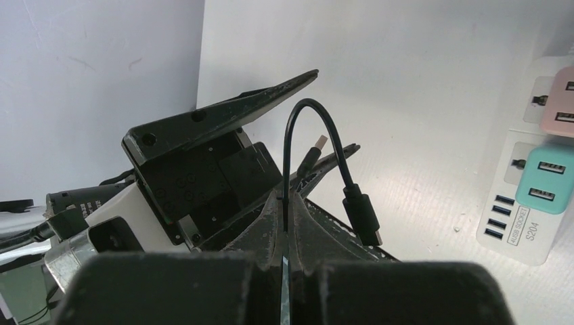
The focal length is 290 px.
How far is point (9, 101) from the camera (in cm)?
51.5
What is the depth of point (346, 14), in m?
0.36
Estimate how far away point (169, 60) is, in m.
0.66
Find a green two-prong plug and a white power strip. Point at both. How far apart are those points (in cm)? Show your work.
Green two-prong plug: pixel (547, 179), depth ≈ 18.1 cm
White power strip: pixel (517, 230), depth ≈ 23.2 cm
Gap across the image ≈ 4.9 cm
Depth gap = 23.2 − 18.1 = 5.1 cm
Straight-line distance = √(gap across the image² + depth gap²) = √(4.9² + 5.1²) = 7.1 cm
